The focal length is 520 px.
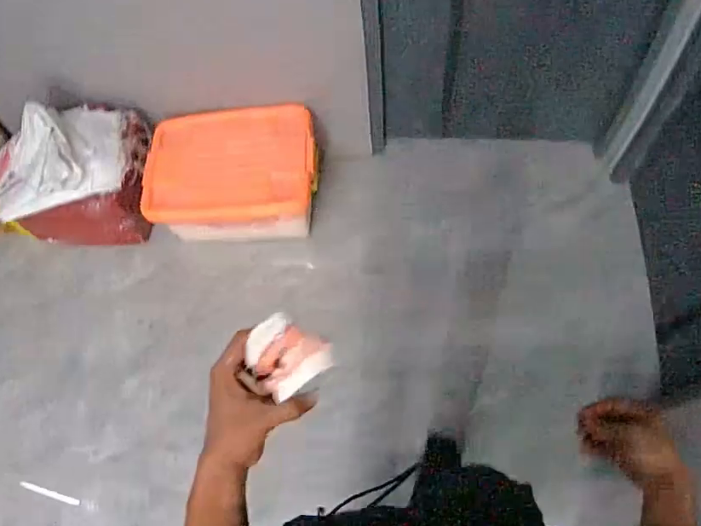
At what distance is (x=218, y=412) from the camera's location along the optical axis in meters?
0.450

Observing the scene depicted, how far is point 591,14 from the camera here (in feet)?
3.753

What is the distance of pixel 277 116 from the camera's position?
1452 millimetres

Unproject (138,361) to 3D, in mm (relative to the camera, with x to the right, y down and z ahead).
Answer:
(-690, 335, 1602)

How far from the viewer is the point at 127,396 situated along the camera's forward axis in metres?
1.648

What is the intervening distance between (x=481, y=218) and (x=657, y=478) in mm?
1190

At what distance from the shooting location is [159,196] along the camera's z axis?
4.809 feet

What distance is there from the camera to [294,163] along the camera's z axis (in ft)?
4.726

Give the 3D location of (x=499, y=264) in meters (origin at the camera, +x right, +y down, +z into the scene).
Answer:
(0.443, 0.009, 1.513)

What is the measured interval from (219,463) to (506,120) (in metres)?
1.456

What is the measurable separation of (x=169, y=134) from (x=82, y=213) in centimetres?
35.2

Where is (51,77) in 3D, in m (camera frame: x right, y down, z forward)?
(-0.920, -0.554, 1.344)

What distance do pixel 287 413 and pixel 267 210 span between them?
107.8cm

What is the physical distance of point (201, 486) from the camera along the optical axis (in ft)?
1.419

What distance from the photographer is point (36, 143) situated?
1.273m

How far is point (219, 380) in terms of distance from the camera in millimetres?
476

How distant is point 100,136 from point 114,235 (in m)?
0.303
